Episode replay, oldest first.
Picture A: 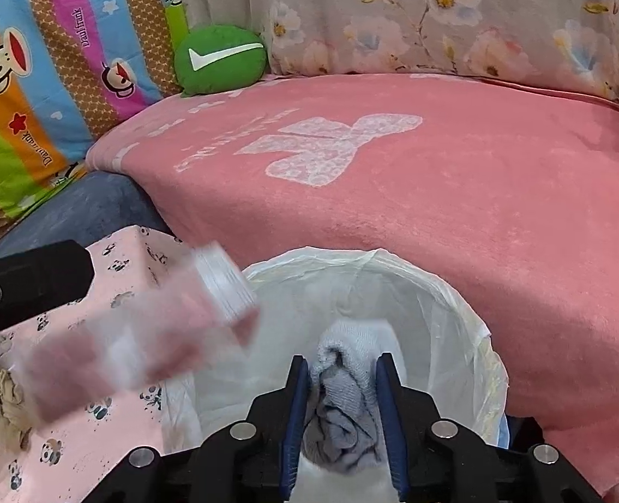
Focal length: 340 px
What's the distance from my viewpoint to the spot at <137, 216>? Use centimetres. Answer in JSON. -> {"value_cm": 79.1}
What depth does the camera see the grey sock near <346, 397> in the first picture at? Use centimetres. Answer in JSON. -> {"value_cm": 11.4}
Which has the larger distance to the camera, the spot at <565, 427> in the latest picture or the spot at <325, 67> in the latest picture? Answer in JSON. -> {"value": "spot at <325, 67> in the latest picture"}
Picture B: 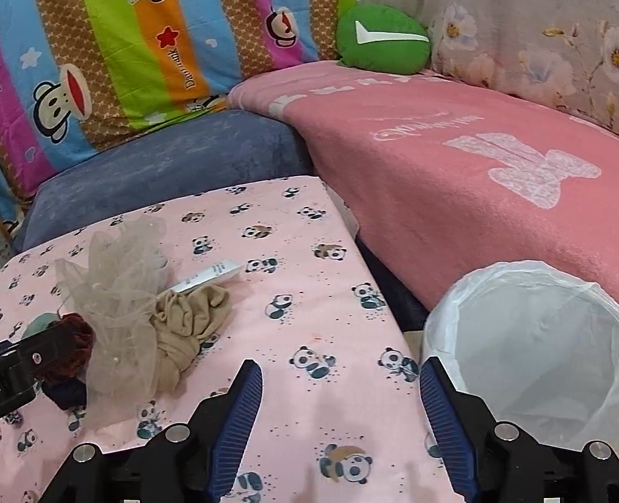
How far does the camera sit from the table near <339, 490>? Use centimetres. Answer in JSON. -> {"value_cm": 17.9}
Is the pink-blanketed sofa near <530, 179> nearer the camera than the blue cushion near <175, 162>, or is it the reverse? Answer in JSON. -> {"value": "pink-blanketed sofa"}
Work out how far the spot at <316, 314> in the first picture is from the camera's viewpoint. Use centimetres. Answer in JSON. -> {"value_cm": 34.9}
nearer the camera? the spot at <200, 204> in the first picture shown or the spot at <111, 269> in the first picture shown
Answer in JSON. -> {"value": "spot at <111, 269> in the first picture shown"}
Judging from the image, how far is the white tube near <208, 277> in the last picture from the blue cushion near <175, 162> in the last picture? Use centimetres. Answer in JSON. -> {"value_cm": 51.7}
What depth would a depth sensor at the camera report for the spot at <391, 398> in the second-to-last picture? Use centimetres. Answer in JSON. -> {"value_cm": 9.2}
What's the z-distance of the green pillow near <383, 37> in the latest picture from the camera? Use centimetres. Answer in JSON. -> {"value_cm": 103.6}
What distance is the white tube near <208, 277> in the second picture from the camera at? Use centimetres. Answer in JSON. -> {"value_cm": 30.3}
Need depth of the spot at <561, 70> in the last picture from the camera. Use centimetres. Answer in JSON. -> {"value_cm": 66.0}
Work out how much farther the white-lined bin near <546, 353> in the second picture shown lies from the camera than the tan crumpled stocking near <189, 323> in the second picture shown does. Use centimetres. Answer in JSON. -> {"value_cm": 5.6}
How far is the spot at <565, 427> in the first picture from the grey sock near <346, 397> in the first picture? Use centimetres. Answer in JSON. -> {"value_cm": 30.4}
